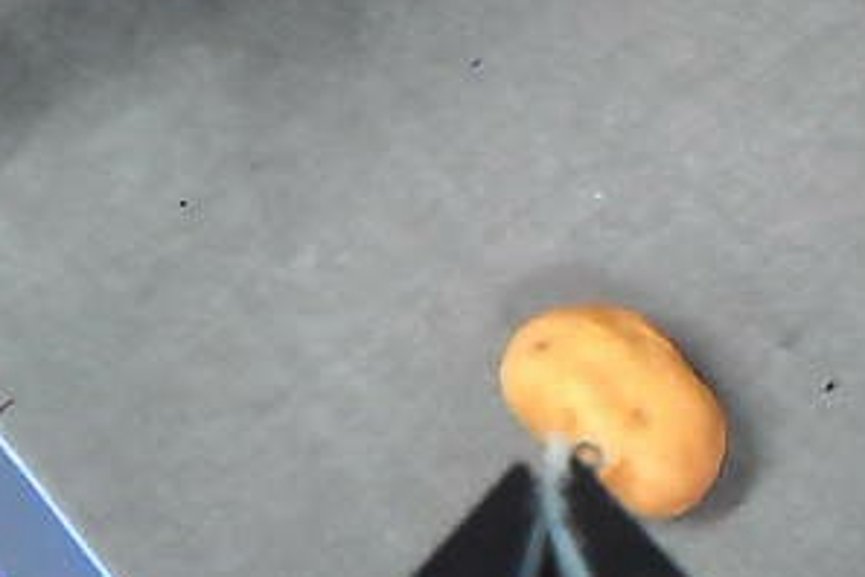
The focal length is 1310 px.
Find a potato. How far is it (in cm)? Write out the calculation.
Position in the image: (592, 374)
Opposite edges: (522, 324), (715, 474)
Apparent size = √((715 - 522)² + (474 - 324)²) = 244 px
Physical size ≈ 9.0 cm
Distance = focal length · physical size / apparent size = 1310 · 9.0 / 244 = 48.3 cm
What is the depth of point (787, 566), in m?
0.490
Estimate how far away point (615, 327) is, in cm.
48.6
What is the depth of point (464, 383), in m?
0.525
